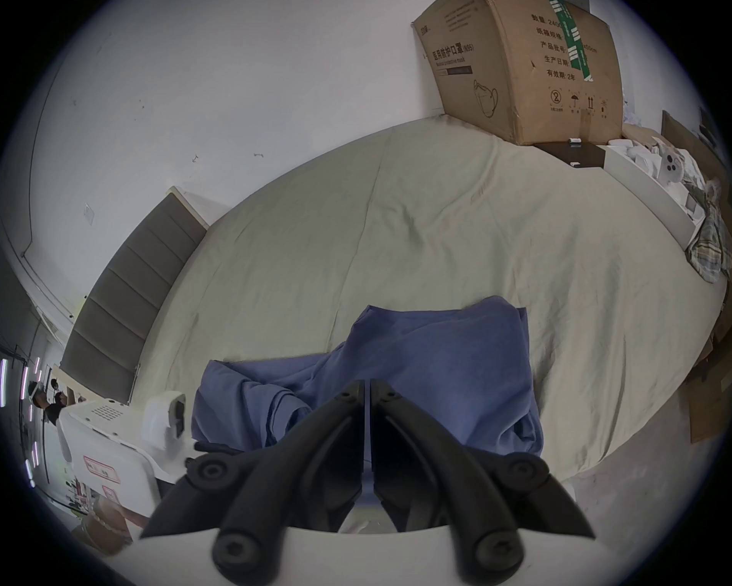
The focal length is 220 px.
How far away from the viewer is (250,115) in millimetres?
708

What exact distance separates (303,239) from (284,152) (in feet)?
2.61

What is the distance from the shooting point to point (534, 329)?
0.563ft

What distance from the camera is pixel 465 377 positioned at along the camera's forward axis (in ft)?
0.49

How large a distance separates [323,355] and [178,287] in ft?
2.92

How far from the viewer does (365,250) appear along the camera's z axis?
1.080ft

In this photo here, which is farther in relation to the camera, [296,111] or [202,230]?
[202,230]

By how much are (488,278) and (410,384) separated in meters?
0.15

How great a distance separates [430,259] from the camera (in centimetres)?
27.2

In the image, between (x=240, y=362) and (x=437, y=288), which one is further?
(x=240, y=362)

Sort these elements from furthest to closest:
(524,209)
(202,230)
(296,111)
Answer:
(202,230)
(296,111)
(524,209)

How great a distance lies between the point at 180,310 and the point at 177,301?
129 mm

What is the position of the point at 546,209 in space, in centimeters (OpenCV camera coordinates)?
(27.8, -12.7, 24.3)

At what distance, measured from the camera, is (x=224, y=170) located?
0.90m

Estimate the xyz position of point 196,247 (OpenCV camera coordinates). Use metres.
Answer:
(-0.990, -0.265, 1.003)

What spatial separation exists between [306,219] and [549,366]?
20.40 inches

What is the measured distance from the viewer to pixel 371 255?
1.039 feet

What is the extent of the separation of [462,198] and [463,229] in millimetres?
82

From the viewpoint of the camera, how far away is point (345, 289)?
0.973ft

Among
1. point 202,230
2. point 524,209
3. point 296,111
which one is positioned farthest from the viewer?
point 202,230

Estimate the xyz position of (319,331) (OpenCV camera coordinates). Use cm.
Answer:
(-5.9, 4.9, 27.1)

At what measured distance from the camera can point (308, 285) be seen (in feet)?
1.10

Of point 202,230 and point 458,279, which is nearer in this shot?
point 458,279
